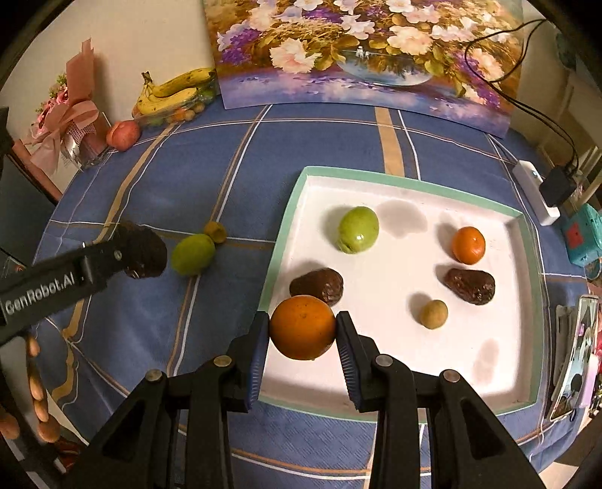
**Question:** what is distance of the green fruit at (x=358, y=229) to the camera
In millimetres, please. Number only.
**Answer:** 195

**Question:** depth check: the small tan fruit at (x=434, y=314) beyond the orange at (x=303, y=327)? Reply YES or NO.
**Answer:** YES

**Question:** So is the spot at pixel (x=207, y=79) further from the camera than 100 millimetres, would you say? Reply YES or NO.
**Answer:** YES

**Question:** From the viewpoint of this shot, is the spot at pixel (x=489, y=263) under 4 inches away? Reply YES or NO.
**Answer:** NO

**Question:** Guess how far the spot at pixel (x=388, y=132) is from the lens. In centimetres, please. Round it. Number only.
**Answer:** 29

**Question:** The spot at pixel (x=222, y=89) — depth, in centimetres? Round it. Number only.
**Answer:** 35

